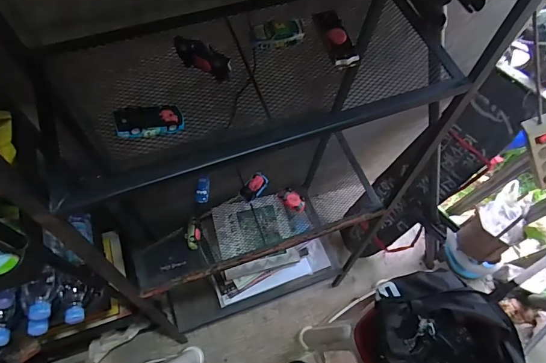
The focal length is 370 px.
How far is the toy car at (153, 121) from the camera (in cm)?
43.6
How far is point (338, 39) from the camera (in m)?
0.490
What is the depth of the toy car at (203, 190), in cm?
81.4
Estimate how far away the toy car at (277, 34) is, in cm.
50.1
